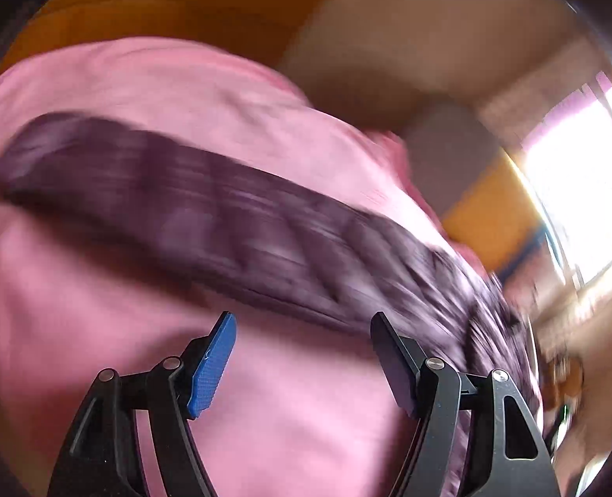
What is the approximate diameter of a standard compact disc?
About 12 centimetres
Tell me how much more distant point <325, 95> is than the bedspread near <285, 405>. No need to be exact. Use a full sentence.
From the viewpoint, point <325, 95> is farther than the bedspread near <285, 405> by approximately 103 centimetres.
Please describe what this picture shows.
The picture shows a long, crumpled piece of dark purple fabric lying across a pink cloth, with two black gripper fingers in the foreground and a blurred room with a bright window behind.
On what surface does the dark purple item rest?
A pink cloth surface
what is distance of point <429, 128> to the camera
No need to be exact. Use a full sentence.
From the look of it, point <429, 128> is 81 centimetres from the camera.
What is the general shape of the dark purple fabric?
A long, crumpled strip
